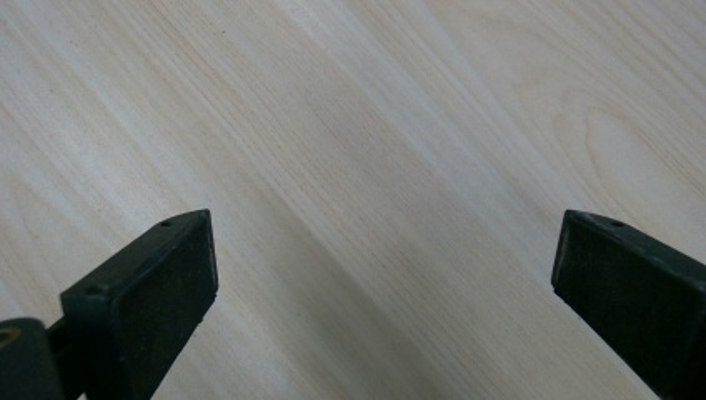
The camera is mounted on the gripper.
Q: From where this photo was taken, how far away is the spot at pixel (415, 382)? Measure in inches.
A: 5.1
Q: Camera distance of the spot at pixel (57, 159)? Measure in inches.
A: 5.3
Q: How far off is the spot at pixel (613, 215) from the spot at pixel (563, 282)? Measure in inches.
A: 3.0
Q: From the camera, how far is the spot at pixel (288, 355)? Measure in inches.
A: 5.1
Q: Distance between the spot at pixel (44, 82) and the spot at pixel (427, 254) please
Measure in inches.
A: 6.4
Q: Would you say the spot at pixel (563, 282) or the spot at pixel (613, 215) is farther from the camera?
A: spot at pixel (613, 215)
